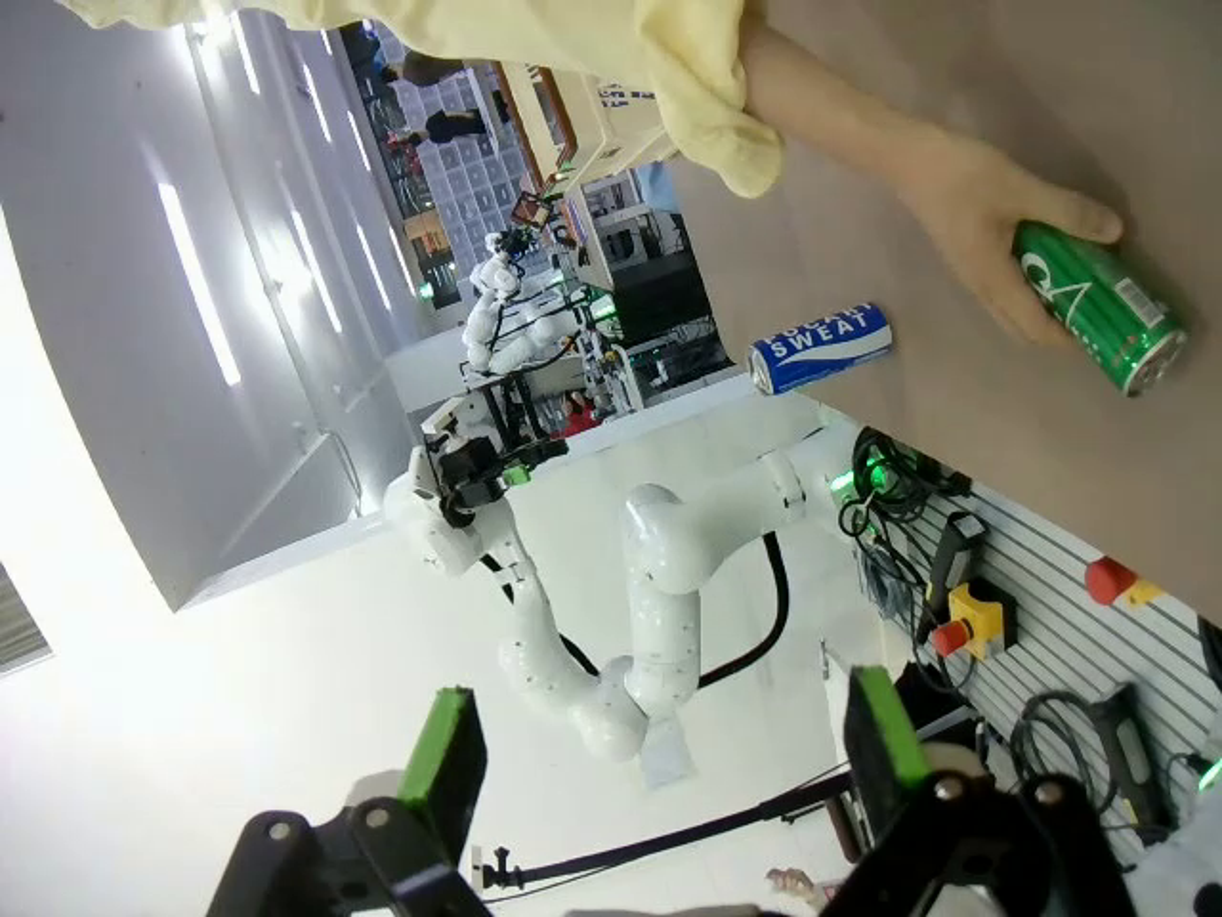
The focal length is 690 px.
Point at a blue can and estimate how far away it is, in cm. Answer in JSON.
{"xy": [820, 350], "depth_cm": 59.8}
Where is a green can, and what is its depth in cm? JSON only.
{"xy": [1098, 306], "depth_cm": 28.8}
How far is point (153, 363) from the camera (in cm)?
225.8
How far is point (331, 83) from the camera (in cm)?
568.0
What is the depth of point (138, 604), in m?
1.889
